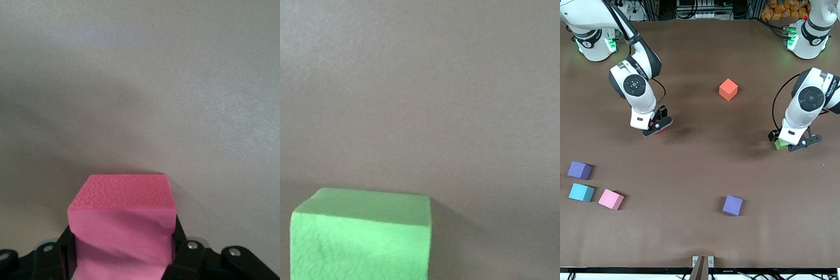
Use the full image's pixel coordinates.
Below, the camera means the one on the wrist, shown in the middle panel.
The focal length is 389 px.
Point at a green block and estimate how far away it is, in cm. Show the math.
Position in the image: (358, 270)
Edges: (290, 266), (427, 277)
Size in pixels = sqrt((427 - 290)**2 + (277 - 266)**2) = 137 px
Actual size ~ 5.8 cm
Distance = focal length * actual size / size in pixels = 389 * 5.8 / 137 = 16.5 cm
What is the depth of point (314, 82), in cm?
21.2
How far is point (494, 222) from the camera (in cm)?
21.3
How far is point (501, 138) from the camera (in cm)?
20.5
